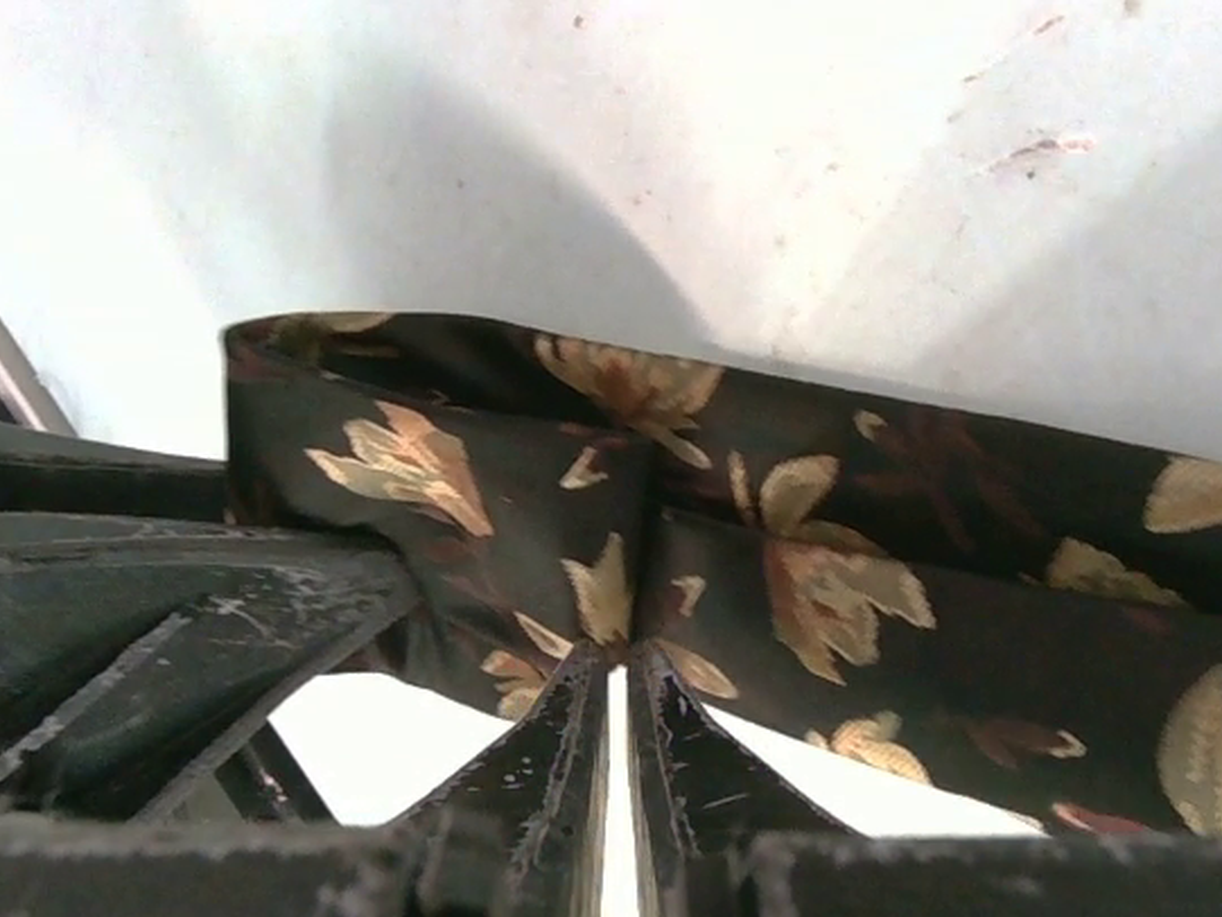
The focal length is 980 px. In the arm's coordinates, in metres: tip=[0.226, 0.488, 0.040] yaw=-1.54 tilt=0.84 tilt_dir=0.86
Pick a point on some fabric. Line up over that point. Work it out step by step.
Fabric: at (1119, 633)
Where the gripper would land: (628, 651)
Gap right in the image: about 0.066 m
Gap up in the image: about 0.018 m
Image right, in the arm's axes = (cos(yaw), sin(yaw)) = (cos(-1.54), sin(-1.54)) = (0.031, -1.000)
Image up, in the arm's axes = (-sin(yaw), cos(yaw)) = (1.000, 0.031)
Move = gap right * image right + gap up * image up = 0.066 * (0.031, -1.000) + 0.018 * (1.000, 0.031) = (0.020, -0.065) m
New position = tip + move = (0.226, 0.488) + (0.020, -0.065) = (0.246, 0.423) m
Length of the move = sqrt(0.020^2 + (-0.065)^2) = 0.068 m
Lined up before the move (within 0.02 m)? 0.068 >= 0.02, so no
